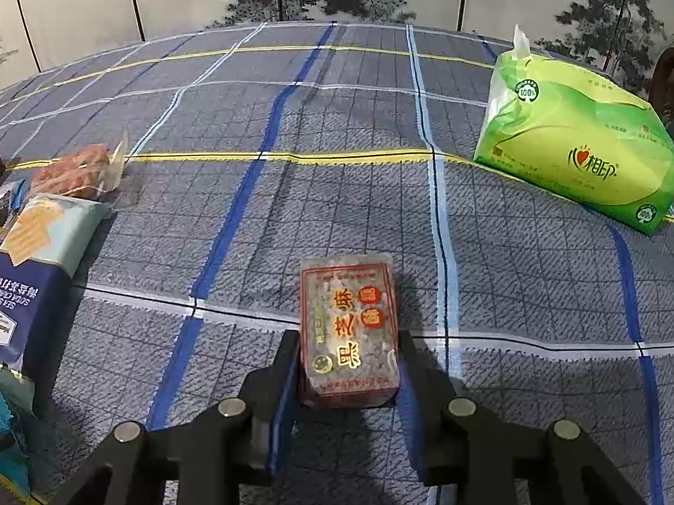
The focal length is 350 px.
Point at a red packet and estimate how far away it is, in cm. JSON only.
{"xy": [349, 331], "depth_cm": 10.9}
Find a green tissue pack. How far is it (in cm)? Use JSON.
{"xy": [559, 126], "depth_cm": 15.8}
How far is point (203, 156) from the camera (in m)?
0.21
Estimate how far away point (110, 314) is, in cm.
13.4
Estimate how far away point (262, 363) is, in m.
0.12
